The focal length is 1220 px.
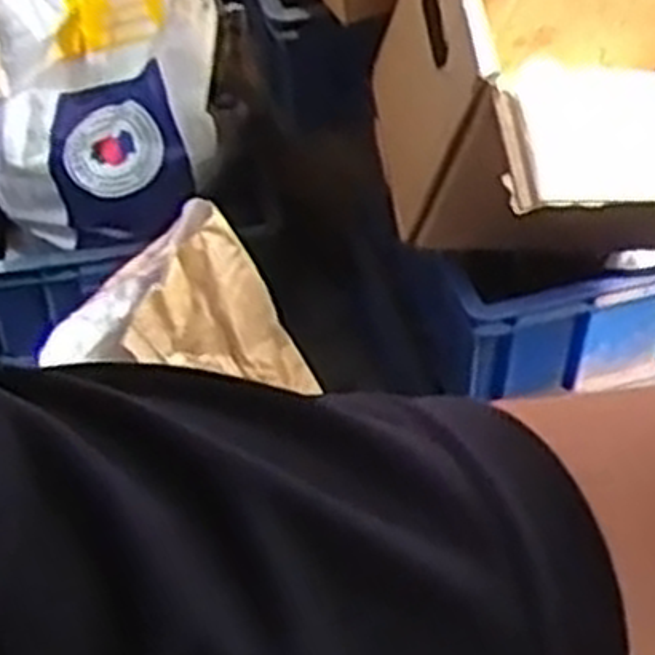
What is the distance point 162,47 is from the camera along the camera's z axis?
108.5 centimetres

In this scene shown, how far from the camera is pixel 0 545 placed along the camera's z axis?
0.218 meters

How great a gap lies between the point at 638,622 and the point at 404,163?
2.318 ft

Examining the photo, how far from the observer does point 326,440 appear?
24.3cm

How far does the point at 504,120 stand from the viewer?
772mm

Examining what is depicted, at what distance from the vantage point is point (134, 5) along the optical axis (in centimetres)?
107.2

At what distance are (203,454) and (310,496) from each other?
0.021 metres

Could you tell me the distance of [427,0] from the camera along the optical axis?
2.836 ft

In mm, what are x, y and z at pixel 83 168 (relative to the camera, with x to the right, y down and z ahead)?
(-216, -142, 1097)

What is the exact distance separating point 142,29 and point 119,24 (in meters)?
0.021

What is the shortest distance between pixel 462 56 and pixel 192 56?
350mm

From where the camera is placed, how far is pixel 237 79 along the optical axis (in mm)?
1266

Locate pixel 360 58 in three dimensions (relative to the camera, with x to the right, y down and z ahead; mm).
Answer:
(28, -233, 1047)

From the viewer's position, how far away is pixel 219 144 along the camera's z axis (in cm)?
119.9

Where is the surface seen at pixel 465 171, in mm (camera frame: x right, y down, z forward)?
(96, -109, 843)

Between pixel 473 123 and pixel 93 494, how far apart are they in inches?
25.20

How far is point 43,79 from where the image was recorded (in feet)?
3.561
